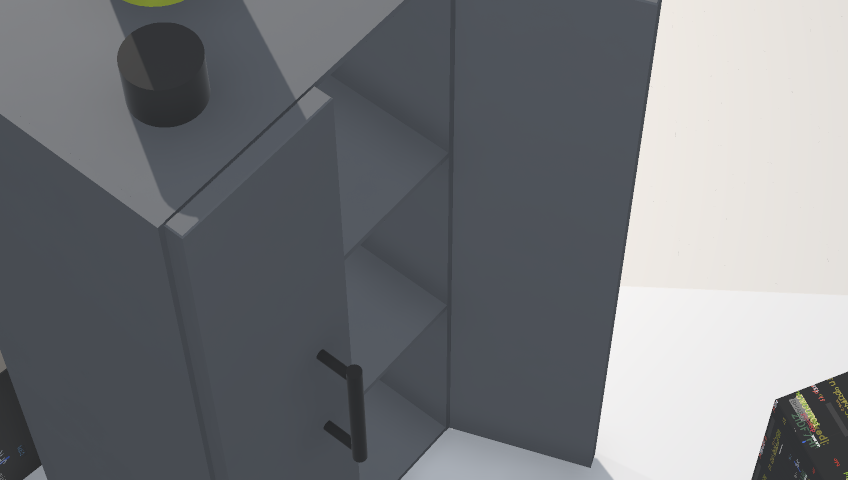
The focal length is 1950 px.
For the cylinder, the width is 0.047 metres.
